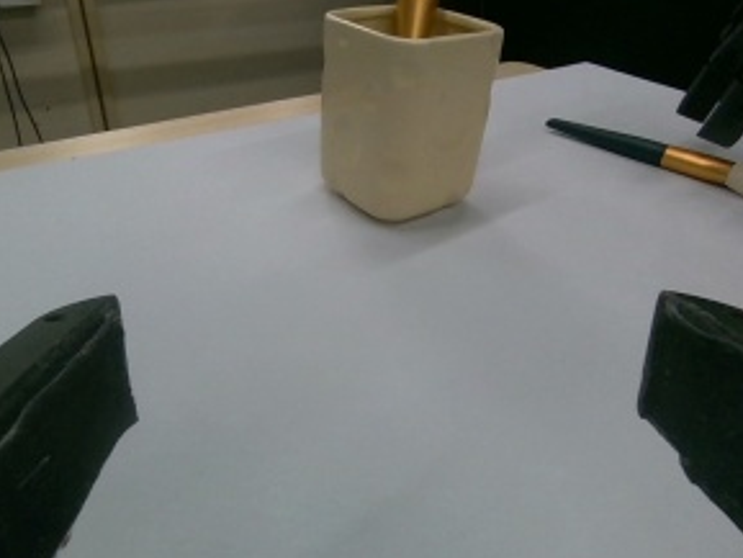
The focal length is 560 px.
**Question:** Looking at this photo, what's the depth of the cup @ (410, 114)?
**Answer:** 29.3 cm.

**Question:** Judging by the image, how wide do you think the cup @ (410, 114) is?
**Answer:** 9.6 cm.

